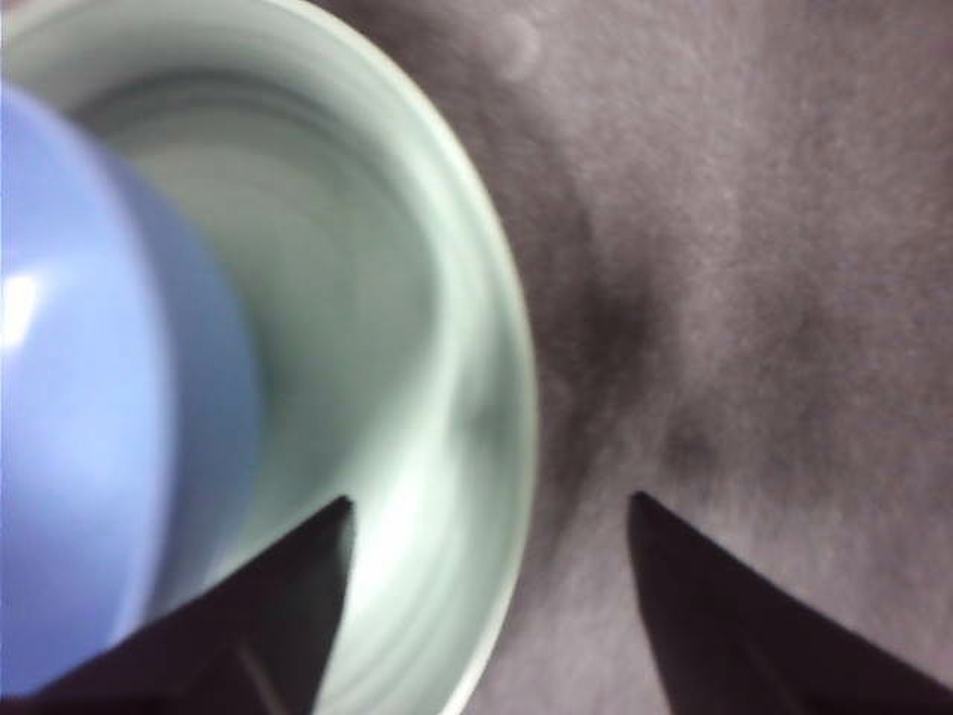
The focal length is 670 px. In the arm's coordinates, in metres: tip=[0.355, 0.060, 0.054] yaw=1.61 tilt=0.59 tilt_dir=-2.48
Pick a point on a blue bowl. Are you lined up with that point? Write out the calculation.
Blue bowl: pixel (130, 380)
Where the gripper would land: (504, 512)
Gap right in the picture ≈ -0.104 m
Gap up in the picture ≈ 0.027 m
Picture right, in the arm's axes = (cos(yaw), sin(yaw)) = (cos(1.61), sin(1.61)) = (-0.039, 0.999)
Picture up, in the arm's axes = (-sin(yaw), cos(yaw)) = (-0.999, -0.039)
Move = gap right * picture right + gap up * picture up = -0.104 * (-0.039, 0.999) + 0.027 * (-0.999, -0.039) = (-0.023, -0.105) m
Goal = tip + move = (0.355, 0.060) + (-0.023, -0.105) = (0.332, -0.045) m
Length of the move = sqrt((-0.023)^2 + (-0.105)^2) = 0.107 m
Lined up (within 0.02 m)? 0.107 >= 0.02, so no
